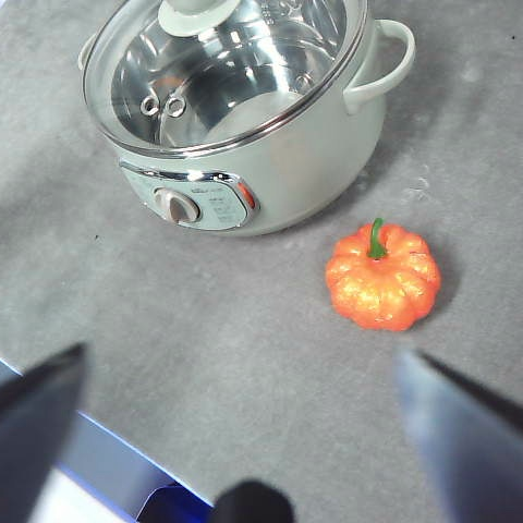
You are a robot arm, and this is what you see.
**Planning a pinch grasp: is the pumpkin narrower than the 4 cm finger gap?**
no

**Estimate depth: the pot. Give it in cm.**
36 cm

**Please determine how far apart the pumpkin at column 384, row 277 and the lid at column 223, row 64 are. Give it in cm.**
29 cm

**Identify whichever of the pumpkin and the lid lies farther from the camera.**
the lid

